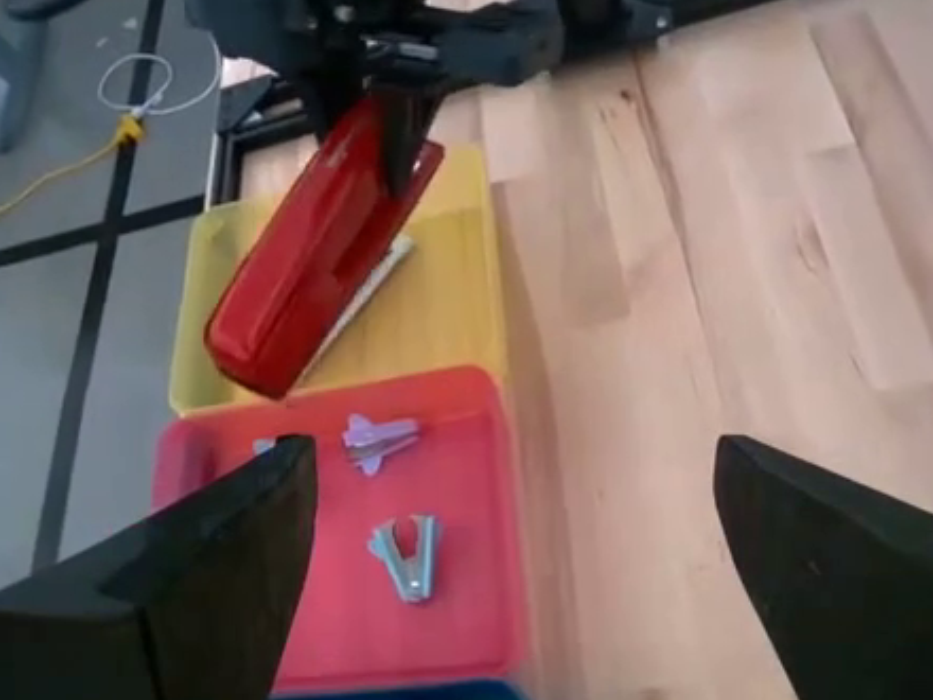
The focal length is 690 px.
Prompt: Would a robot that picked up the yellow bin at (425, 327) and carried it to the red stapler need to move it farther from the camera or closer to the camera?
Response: closer

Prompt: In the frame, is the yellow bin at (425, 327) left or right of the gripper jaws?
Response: left

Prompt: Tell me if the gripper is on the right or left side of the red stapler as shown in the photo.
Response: right

